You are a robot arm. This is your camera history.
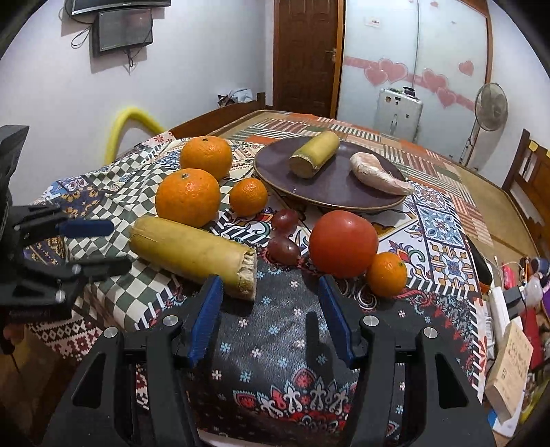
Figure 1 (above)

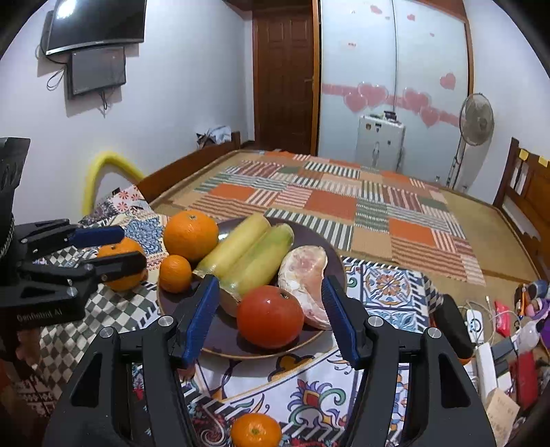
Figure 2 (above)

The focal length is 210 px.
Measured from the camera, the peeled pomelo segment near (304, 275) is 19.6 cm away.
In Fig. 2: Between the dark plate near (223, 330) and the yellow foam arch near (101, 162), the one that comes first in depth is the dark plate.
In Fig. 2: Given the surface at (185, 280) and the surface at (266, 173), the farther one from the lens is the surface at (266, 173).
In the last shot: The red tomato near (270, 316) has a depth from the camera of 13.4 cm.
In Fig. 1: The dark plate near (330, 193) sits 22.6 cm from the camera.
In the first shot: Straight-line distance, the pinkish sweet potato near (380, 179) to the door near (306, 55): 270.7 cm.
